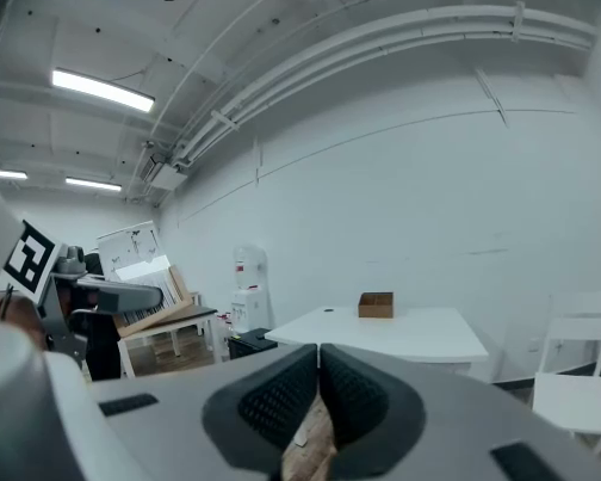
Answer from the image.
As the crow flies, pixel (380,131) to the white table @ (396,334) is 5.1 feet.
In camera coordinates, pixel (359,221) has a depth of 4.6 feet.
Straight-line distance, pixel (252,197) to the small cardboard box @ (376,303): 6.2 feet.
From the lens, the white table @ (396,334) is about 2.1 feet away.
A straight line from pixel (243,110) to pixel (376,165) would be 5.2 feet long.
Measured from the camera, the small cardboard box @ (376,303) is 3.1 feet away.
